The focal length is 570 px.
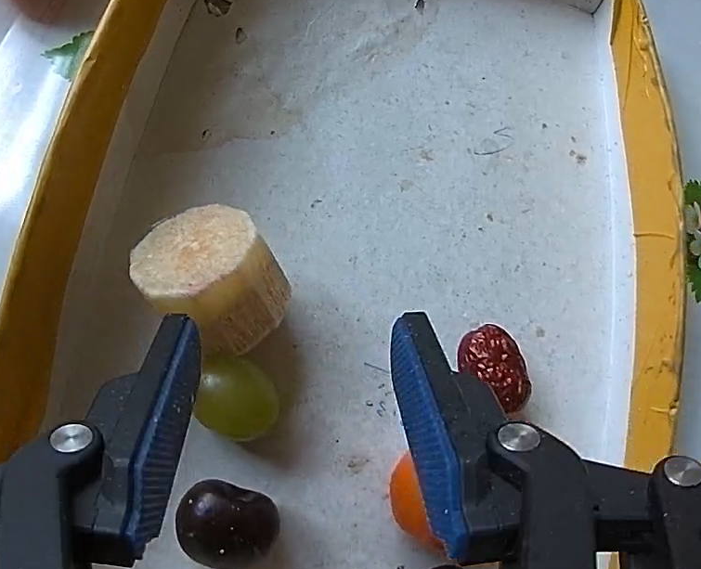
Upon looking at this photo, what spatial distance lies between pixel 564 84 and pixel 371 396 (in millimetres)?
151

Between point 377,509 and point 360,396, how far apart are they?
0.037 m

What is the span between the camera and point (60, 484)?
69 mm

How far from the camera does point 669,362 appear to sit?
0.162 m

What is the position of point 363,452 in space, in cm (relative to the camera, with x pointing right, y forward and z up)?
(0.5, 17.5, -5.3)

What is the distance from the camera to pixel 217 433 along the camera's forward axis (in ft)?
0.515

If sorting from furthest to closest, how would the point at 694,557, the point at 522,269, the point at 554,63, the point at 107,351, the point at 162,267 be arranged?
the point at 554,63 → the point at 522,269 → the point at 107,351 → the point at 162,267 → the point at 694,557

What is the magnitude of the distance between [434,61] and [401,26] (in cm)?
2.0

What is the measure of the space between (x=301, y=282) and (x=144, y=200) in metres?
0.059

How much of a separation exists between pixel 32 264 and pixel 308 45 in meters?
0.132

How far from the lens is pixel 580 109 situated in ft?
0.721

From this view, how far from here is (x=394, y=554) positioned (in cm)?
16.8

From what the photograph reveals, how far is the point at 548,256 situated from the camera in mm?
201

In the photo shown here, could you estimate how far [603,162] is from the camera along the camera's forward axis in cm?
21.5

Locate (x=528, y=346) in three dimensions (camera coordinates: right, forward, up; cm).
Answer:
(6.2, 19.2, -2.3)

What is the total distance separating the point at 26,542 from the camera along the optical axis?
0.189 feet

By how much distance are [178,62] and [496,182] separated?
4.99 inches

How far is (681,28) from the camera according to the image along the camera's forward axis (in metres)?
0.244

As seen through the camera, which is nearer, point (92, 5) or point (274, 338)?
point (274, 338)

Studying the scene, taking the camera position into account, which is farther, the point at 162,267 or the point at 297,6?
the point at 297,6

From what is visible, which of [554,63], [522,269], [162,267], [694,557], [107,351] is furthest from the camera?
[554,63]

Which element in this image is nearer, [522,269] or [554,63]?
[522,269]

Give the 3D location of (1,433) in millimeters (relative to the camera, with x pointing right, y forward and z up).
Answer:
(-88, 126, -43)
